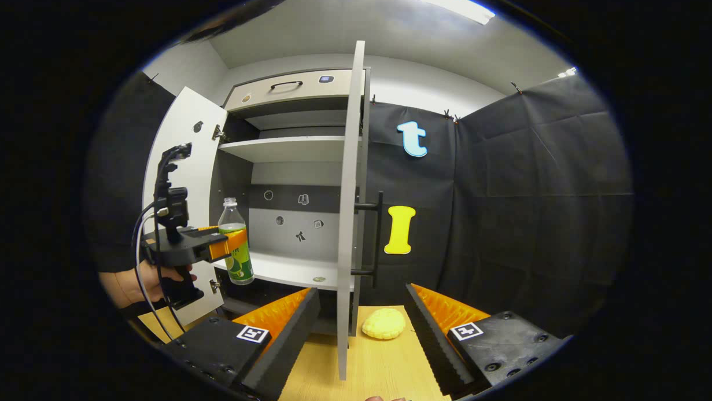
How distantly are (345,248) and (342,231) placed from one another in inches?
0.87

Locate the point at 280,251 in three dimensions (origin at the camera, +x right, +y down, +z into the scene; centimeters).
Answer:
(-33.1, 25.1, 73.9)

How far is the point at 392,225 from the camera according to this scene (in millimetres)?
1002

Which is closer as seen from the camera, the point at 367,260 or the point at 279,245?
the point at 279,245

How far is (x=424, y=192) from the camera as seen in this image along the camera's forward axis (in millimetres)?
1026

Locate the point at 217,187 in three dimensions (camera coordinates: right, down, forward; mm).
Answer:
(-464, -53, 497)

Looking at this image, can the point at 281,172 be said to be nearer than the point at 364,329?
No

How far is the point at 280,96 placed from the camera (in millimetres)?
461

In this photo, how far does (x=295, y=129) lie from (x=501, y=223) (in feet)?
3.518

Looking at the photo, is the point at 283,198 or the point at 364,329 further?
the point at 283,198

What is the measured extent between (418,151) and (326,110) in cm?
67.2

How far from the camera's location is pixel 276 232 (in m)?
0.744

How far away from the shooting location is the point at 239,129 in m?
0.561

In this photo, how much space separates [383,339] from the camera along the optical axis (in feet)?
1.647

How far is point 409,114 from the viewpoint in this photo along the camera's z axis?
1084 mm

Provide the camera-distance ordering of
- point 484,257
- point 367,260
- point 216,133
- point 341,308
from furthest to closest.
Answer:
1. point 367,260
2. point 484,257
3. point 216,133
4. point 341,308

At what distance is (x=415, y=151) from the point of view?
1040 millimetres

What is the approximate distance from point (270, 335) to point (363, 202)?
1.195ft

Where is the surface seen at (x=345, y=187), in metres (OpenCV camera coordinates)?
(-0.012, -0.016, 0.198)

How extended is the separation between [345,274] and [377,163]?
2.960 feet

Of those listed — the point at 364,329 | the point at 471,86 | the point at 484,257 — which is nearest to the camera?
the point at 364,329

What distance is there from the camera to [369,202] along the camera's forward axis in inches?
39.50

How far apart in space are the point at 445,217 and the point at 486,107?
843 millimetres
